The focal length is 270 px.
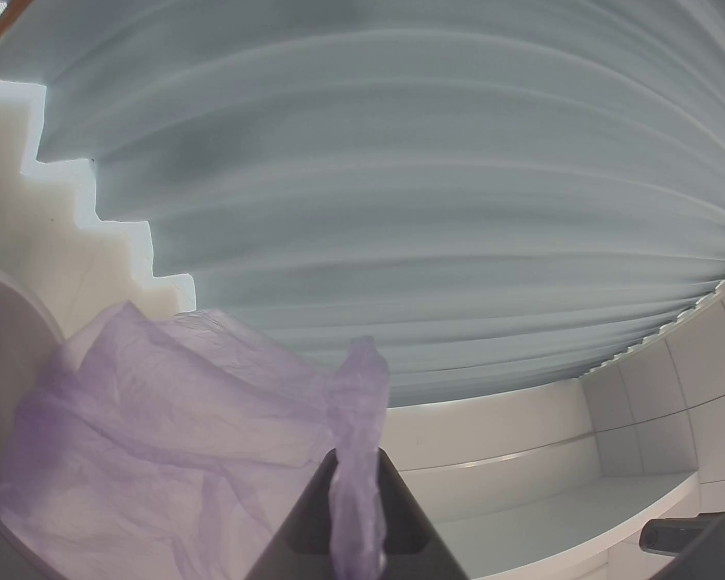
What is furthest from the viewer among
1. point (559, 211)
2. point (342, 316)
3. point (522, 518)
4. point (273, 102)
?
point (522, 518)

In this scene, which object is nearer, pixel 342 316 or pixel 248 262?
pixel 248 262

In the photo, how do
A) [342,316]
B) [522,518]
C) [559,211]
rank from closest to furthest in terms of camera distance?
[559,211] → [342,316] → [522,518]

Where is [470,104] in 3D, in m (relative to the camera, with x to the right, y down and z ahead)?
(0.176, -0.303, 0.372)

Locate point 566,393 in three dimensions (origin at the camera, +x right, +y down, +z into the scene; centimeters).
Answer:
(204.1, 98.3, 213.6)

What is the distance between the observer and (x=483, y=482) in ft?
6.245

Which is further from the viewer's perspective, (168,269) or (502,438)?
(502,438)

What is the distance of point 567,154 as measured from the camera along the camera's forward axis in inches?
15.01

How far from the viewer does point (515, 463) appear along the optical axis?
193.8 centimetres

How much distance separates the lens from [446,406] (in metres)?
2.252

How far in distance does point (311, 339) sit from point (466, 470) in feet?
6.704

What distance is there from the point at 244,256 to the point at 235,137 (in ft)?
0.850

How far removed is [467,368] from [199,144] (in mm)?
1542

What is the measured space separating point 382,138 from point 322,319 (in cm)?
63.5

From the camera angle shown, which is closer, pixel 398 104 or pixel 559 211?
pixel 398 104

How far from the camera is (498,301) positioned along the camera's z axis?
0.838m

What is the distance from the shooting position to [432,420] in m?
2.208

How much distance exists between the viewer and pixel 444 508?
1.835 meters

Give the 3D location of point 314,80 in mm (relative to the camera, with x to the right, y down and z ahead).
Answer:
(-68, -317, 340)

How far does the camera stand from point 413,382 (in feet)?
5.184

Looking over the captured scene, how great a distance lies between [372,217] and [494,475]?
8.370ft

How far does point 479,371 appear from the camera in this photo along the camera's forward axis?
1521 mm

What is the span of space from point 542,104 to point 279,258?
0.589 m
